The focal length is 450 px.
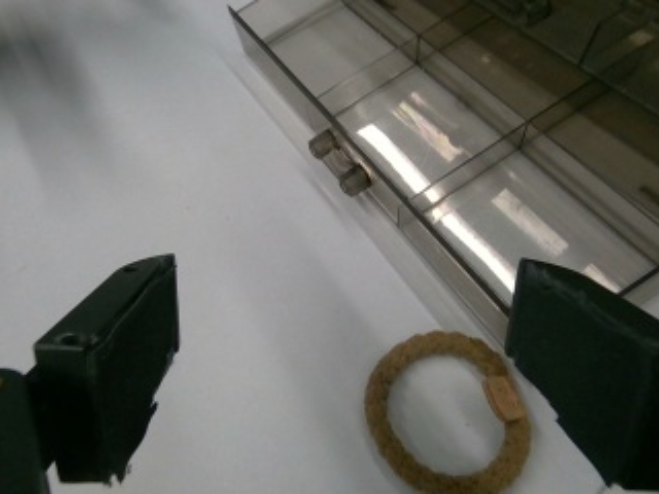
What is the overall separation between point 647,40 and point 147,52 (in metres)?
0.260

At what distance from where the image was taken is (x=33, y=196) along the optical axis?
0.774ft

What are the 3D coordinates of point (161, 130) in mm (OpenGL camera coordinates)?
(-94, 65, -244)

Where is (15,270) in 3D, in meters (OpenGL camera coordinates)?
(-0.159, -0.012, -0.214)

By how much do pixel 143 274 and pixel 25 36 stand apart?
33.3cm

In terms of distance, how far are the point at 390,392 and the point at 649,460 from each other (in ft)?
0.339

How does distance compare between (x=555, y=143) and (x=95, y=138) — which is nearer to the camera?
(x=555, y=143)

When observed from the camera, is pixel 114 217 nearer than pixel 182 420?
No

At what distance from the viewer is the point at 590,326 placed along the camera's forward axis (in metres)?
0.076

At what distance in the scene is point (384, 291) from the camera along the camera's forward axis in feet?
0.605

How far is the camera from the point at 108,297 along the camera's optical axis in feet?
0.240

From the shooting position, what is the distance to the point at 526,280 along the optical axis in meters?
0.091

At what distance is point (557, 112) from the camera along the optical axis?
0.690 feet

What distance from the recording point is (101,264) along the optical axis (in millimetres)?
209

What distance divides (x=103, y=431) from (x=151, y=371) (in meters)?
0.016

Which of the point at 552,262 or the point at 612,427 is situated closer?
the point at 612,427

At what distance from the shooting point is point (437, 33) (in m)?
0.243

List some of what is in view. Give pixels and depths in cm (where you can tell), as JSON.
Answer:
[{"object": "braided ring", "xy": [447, 425]}, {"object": "bottom drawer", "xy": [480, 186], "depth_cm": 20.1}]
